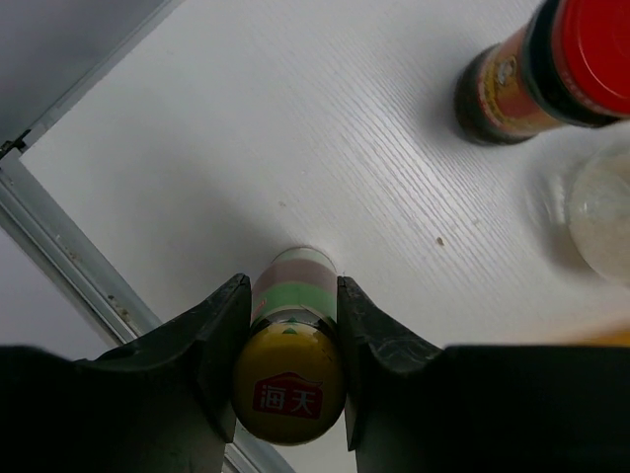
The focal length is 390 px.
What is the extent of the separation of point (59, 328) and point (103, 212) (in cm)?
9.5

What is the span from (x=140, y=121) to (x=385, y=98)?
0.18 metres

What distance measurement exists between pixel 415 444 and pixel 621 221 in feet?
0.77

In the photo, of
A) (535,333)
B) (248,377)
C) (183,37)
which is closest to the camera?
(248,377)

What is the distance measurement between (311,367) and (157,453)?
0.146 ft

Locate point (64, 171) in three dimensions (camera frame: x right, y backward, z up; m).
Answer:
(-0.190, -0.288, 0.049)

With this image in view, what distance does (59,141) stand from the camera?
285mm

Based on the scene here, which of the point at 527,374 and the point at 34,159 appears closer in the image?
the point at 527,374

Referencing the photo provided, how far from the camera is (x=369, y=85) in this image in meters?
0.28

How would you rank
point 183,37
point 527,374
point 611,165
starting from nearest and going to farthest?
point 527,374 < point 611,165 < point 183,37

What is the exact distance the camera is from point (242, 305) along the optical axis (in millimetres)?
122

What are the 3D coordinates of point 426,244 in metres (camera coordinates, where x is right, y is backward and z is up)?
(0.082, -0.288, -0.006)

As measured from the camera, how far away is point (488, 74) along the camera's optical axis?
21.7 centimetres

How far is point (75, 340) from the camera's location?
291 mm

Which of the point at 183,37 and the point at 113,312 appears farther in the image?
the point at 113,312

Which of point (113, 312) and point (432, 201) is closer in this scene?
point (432, 201)

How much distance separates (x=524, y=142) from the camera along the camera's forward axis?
0.28 m

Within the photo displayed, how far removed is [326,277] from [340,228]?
127 mm

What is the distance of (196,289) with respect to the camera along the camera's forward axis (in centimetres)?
29.7

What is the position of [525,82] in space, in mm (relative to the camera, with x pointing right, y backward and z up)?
(95, -175, 69)

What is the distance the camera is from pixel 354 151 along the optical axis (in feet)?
0.92

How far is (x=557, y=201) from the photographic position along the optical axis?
11.10 inches

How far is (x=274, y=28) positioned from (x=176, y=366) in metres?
0.27
